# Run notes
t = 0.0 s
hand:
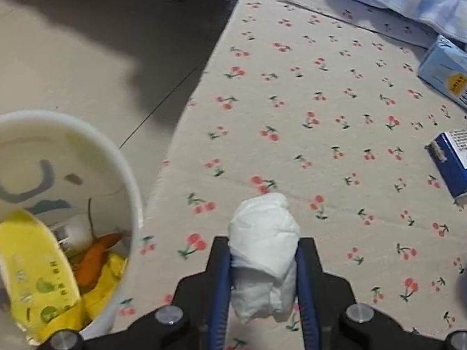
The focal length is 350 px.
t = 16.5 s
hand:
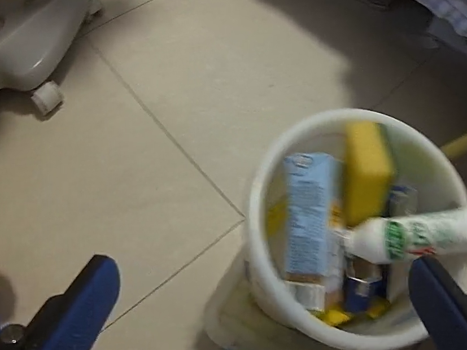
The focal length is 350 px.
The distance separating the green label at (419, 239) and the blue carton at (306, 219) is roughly 8.6cm.
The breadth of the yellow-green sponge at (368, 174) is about 3.9cm.
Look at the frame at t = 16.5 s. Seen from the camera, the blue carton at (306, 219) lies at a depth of 25.2cm.
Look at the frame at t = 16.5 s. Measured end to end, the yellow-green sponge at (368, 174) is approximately 8.0cm.
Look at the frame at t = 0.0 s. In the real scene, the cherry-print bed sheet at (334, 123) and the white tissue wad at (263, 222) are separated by 18.9cm, point to point.
